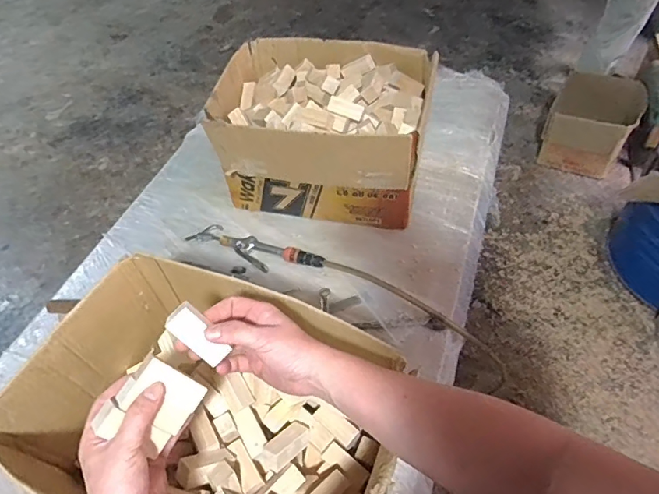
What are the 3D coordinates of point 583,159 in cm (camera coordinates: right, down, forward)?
(105.9, -36.6, 196.5)

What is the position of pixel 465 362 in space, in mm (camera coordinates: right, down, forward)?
(429, 365, 1483)

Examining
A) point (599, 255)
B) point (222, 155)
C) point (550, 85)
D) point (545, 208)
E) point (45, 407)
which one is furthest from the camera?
point (550, 85)

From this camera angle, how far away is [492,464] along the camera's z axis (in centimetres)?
35.8

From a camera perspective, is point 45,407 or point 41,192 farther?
point 41,192

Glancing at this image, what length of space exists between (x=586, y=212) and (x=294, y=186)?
1.538m

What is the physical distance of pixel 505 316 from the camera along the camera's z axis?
1.633 meters

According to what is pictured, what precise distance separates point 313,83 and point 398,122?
17.1 cm

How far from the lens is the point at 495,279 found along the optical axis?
174.4cm

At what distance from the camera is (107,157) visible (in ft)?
7.759

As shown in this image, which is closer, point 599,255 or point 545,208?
point 599,255

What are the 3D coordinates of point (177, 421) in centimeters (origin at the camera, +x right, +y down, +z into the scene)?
(-13.8, 15.9, 42.9)

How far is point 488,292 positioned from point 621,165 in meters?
0.831

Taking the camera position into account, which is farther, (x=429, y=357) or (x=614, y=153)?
(x=614, y=153)

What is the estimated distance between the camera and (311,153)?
0.749 meters

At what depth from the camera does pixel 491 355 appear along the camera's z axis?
1500mm

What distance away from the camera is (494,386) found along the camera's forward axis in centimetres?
145.0

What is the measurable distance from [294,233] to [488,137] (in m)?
0.494

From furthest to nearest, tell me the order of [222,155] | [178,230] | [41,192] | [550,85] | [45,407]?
1. [550,85]
2. [41,192]
3. [178,230]
4. [222,155]
5. [45,407]

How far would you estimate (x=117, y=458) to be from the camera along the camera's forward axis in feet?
1.237

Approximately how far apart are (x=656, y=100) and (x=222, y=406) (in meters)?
2.037

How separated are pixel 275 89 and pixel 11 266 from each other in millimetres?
1674

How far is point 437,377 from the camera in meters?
0.701
